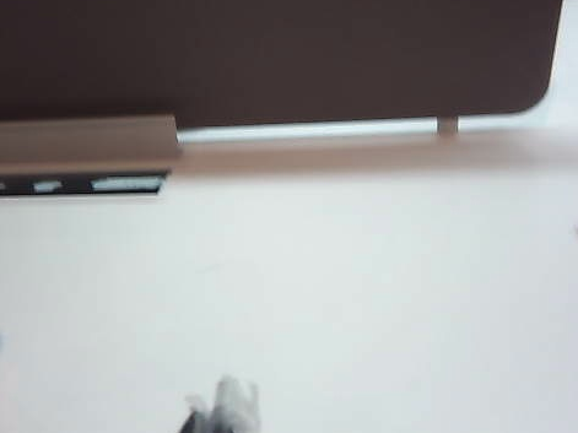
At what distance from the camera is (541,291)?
421mm

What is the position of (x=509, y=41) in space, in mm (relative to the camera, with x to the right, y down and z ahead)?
(235, -187, 605)

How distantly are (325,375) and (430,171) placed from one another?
0.997ft

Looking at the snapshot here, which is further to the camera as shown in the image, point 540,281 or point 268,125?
point 268,125

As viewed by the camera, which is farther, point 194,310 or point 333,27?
point 333,27

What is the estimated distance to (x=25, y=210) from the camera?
589mm

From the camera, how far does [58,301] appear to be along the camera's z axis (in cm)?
45.0

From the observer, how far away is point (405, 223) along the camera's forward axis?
511mm

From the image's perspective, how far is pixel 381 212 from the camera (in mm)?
531

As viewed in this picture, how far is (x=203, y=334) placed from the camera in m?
0.404

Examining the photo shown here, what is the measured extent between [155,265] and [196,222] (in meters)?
0.075

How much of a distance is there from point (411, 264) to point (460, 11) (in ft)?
0.977

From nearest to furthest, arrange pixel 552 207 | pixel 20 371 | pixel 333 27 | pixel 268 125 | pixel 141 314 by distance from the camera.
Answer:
pixel 20 371 < pixel 141 314 < pixel 552 207 < pixel 333 27 < pixel 268 125

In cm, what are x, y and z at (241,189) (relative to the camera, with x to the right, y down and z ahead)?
(-5.1, -2.9, 59.3)

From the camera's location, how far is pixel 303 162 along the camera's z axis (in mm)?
637

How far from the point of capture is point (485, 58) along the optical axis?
618 mm

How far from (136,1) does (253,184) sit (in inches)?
9.61

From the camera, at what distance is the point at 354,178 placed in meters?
0.595

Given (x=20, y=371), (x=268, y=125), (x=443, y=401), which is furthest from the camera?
(x=268, y=125)

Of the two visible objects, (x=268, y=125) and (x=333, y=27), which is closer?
(x=333, y=27)

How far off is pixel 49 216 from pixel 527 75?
0.536 m

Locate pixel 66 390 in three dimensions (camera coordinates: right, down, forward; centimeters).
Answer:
(-14.7, 11.5, 36.6)

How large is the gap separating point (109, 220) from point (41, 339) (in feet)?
0.557
